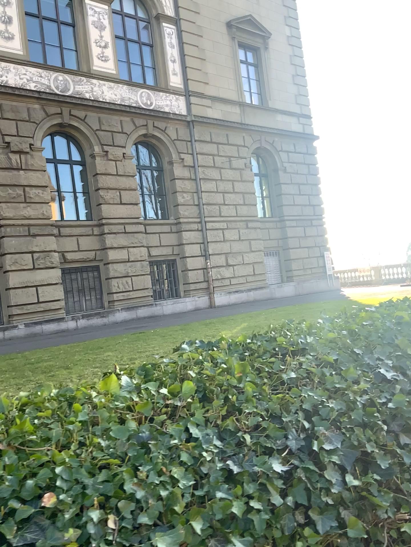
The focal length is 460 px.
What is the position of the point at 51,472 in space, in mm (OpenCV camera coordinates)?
(-353, 473, 1049)

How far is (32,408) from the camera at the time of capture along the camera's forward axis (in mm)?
1303

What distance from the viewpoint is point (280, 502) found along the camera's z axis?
113 centimetres

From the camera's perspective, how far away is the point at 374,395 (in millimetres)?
1584

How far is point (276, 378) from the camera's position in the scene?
1.61m

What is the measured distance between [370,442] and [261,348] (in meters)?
0.55

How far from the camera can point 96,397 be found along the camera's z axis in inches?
54.8

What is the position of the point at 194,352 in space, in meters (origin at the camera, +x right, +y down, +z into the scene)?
(-0.04, 0.34, 1.83)

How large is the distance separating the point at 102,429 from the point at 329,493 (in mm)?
620

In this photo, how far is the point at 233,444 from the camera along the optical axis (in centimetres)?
127

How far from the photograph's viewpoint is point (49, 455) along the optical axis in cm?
109

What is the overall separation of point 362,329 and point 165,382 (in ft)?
3.56

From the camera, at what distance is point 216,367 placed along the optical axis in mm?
1640

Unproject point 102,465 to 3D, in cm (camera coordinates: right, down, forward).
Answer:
(-24, 47, 108)

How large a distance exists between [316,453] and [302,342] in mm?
663

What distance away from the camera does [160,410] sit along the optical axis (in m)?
1.37

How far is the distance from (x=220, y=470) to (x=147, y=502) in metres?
0.23
